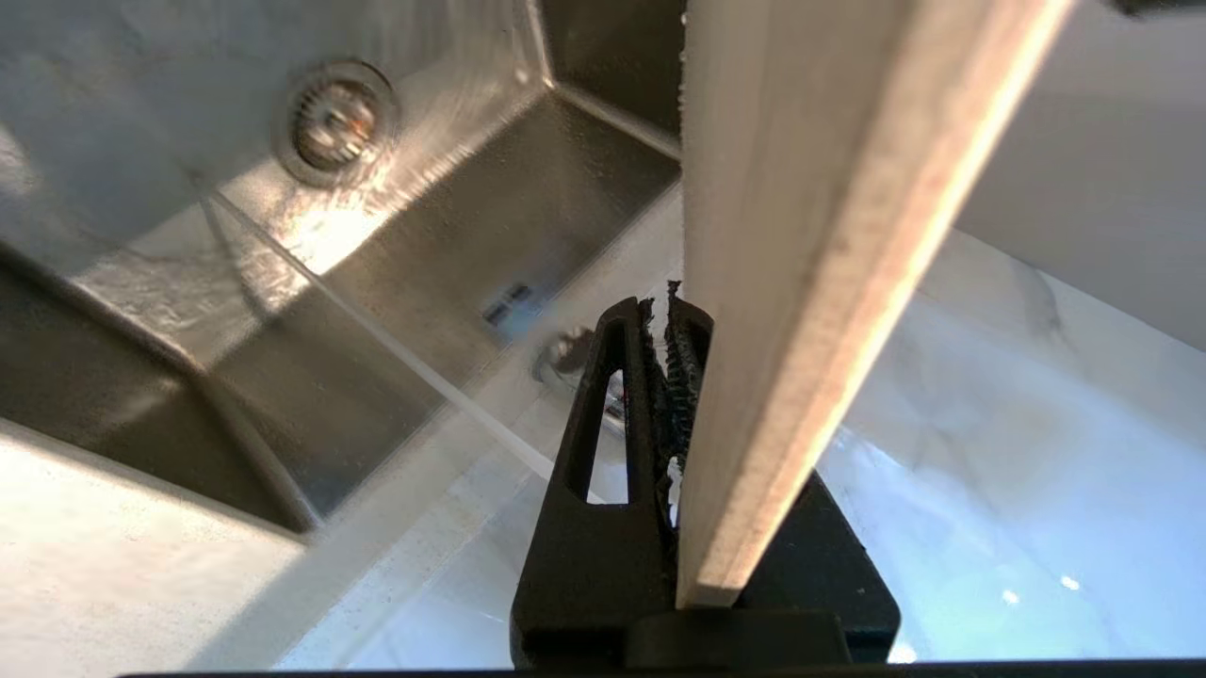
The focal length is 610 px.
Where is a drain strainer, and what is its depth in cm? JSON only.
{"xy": [336, 121], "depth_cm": 52.3}
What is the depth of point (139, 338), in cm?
48.4
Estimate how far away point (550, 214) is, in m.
0.61
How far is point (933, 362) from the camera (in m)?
0.61
